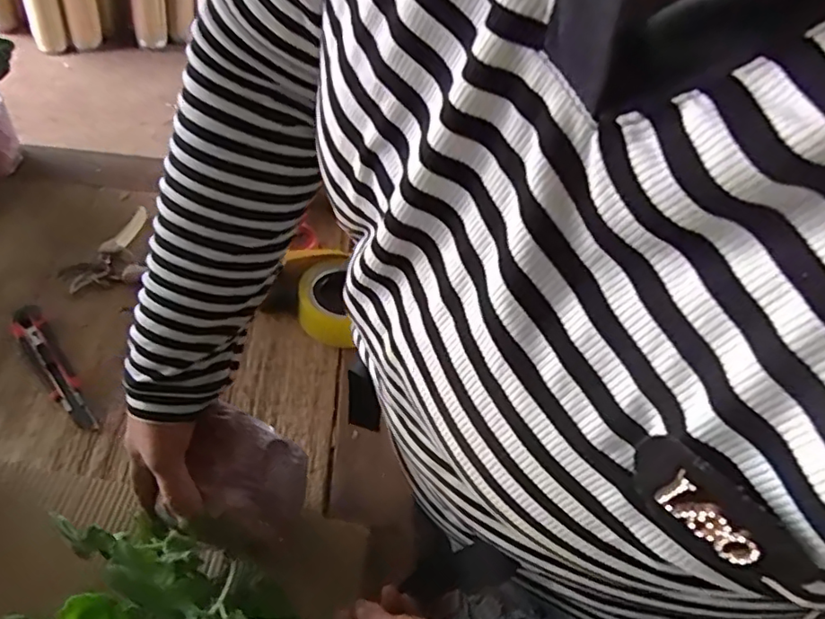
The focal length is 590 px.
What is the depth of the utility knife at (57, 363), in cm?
63.7
